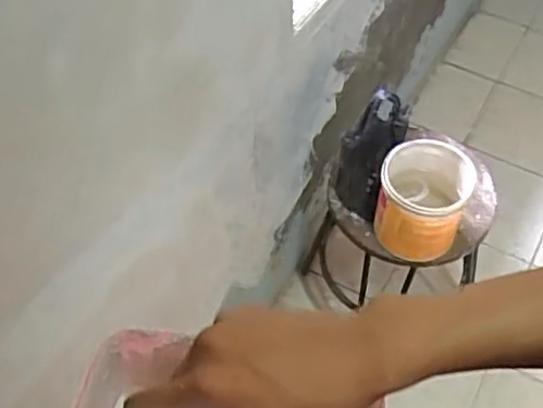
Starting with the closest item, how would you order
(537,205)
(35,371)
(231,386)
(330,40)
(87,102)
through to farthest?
(231,386), (87,102), (35,371), (330,40), (537,205)

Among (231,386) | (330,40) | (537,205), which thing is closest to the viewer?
(231,386)

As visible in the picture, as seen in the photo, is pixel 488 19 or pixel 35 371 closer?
pixel 35 371

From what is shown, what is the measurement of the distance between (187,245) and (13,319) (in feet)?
1.268

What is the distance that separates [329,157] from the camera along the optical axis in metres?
1.599

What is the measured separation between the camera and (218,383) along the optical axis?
1.169 feet

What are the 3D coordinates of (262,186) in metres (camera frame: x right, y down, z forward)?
(-0.016, -0.033, 1.322)

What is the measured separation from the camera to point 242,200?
1268 millimetres

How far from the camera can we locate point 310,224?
1686mm

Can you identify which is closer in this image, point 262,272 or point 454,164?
point 454,164

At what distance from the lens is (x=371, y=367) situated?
35.9 cm

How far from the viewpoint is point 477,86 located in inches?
85.43

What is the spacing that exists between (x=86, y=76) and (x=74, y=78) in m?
0.018

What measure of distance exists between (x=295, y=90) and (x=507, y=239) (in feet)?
2.758

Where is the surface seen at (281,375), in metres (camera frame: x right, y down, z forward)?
(0.005, 0.089, 0.359)

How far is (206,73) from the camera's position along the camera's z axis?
97.0 centimetres

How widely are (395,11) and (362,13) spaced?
0.207 metres

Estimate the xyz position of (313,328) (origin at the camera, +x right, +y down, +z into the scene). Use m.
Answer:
(0.023, 0.068, 0.380)

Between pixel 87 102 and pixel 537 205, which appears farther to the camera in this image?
pixel 537 205

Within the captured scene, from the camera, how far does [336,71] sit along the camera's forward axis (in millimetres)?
1407

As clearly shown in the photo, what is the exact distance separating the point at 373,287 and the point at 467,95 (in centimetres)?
75.2

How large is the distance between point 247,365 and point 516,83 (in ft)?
6.690

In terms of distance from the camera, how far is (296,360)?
0.364 metres
